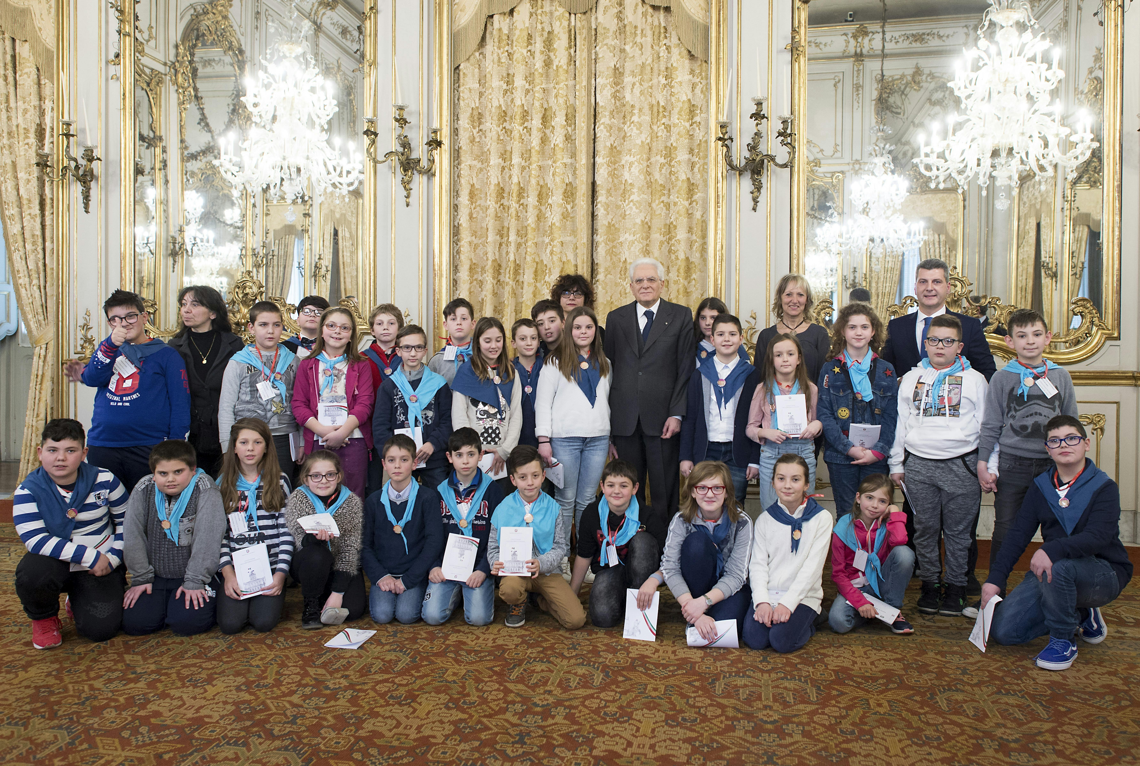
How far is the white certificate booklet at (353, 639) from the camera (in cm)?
293.4
